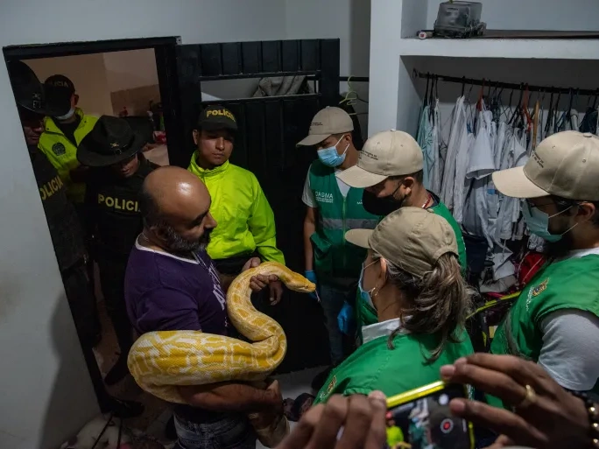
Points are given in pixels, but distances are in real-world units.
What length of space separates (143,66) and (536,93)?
4.39 metres

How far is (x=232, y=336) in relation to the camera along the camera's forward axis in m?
1.86

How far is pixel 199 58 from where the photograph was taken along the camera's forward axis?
2.51 m

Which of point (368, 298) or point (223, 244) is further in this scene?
point (223, 244)

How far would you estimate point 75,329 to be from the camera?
235 centimetres

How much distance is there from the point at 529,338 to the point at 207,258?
3.95 feet

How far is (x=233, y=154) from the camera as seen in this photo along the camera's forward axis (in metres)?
2.76

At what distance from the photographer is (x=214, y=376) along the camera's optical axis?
144cm

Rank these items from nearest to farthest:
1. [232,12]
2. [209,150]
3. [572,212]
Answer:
[572,212] → [209,150] → [232,12]

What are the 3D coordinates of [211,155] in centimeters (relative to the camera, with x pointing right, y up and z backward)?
(-47, 37, -237)

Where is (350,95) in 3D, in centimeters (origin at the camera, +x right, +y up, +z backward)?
(38, 96, -331)

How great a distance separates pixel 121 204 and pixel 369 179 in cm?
138

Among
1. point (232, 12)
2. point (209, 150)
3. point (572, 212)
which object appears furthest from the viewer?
point (232, 12)

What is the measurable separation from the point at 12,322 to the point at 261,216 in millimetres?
1310

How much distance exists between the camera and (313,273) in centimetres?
272

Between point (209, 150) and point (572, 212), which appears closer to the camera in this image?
point (572, 212)

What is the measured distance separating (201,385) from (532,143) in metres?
2.31

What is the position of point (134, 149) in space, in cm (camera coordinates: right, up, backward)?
(-89, 41, -239)

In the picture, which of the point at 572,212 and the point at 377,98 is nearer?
the point at 572,212

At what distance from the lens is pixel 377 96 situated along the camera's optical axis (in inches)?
104

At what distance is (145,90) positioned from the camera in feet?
17.7

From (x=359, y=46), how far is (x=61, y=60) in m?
2.97

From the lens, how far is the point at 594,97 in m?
2.57
